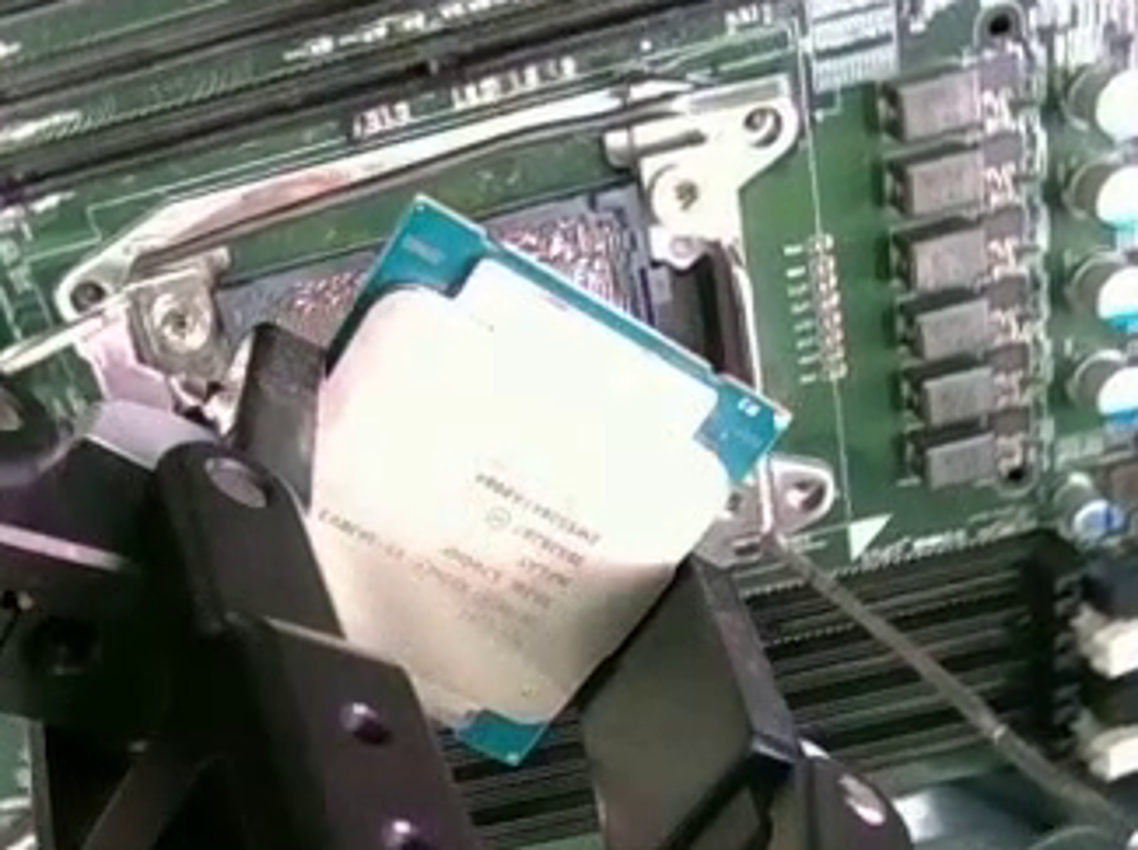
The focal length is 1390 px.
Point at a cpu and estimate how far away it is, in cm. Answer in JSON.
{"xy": [540, 463], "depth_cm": 14.6}
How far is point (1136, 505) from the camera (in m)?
0.214
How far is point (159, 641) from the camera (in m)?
0.108
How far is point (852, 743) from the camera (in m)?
0.234
